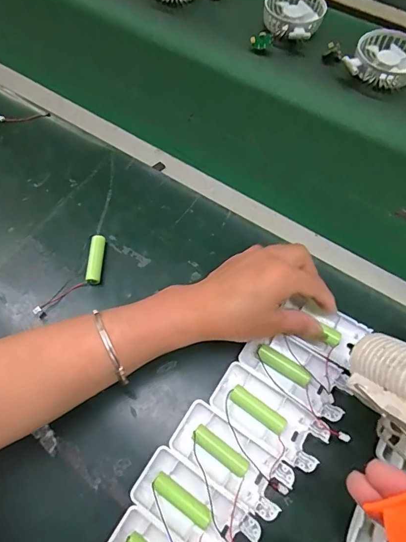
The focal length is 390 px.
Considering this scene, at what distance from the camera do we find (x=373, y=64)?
0.533 metres

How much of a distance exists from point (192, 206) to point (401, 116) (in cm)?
32.3

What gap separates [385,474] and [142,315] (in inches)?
7.00

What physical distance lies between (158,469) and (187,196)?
0.266 meters

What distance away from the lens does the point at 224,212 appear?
16.88 inches

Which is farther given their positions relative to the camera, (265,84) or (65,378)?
(265,84)

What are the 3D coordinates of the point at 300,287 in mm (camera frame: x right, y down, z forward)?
(78, 12, 326)

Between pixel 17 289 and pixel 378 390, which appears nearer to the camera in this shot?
pixel 378 390

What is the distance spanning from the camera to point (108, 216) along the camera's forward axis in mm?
421

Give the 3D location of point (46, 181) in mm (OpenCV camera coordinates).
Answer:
(-183, -105, 442)

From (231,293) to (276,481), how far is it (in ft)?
0.488

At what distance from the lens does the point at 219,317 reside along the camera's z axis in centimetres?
30.5

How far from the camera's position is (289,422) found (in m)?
0.346

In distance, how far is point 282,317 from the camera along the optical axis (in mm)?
328

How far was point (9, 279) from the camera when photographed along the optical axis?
0.387m

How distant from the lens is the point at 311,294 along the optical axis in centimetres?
33.7

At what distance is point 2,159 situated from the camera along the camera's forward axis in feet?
1.510

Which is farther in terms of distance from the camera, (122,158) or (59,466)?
(122,158)

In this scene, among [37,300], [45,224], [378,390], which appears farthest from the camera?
[45,224]

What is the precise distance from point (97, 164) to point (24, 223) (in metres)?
0.107

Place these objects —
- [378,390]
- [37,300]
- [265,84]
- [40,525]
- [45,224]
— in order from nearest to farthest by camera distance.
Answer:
[378,390] → [40,525] → [37,300] → [45,224] → [265,84]

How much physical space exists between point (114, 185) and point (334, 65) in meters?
0.380

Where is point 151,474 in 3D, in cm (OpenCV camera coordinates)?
(-4.2, 15.8, 31.6)
